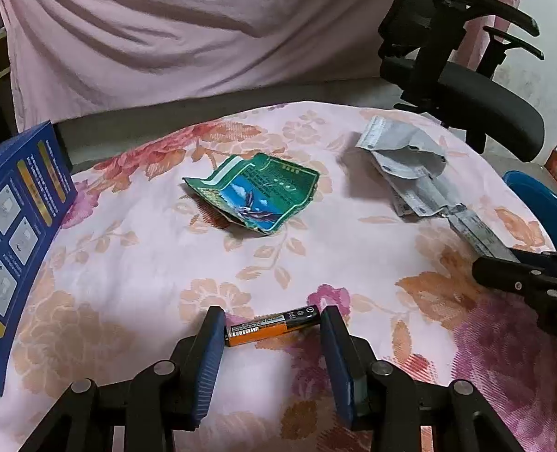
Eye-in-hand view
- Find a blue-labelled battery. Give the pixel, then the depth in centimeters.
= Blue-labelled battery not visible.
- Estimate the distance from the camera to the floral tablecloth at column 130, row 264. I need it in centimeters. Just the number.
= 14.0
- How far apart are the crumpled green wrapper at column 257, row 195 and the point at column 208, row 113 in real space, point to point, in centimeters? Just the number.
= 97.3
